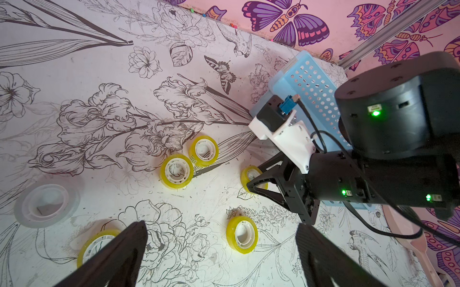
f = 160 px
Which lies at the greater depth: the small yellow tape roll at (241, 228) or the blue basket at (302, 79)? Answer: the blue basket
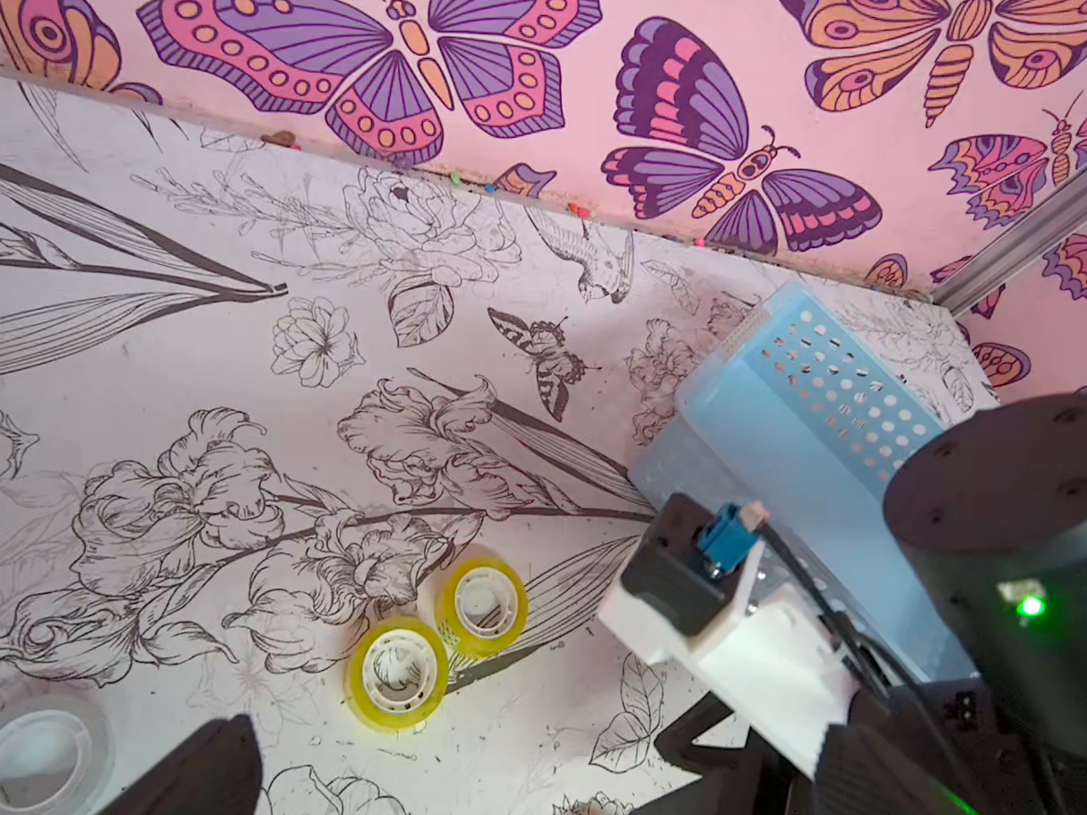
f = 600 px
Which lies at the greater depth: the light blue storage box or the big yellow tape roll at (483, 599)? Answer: the light blue storage box
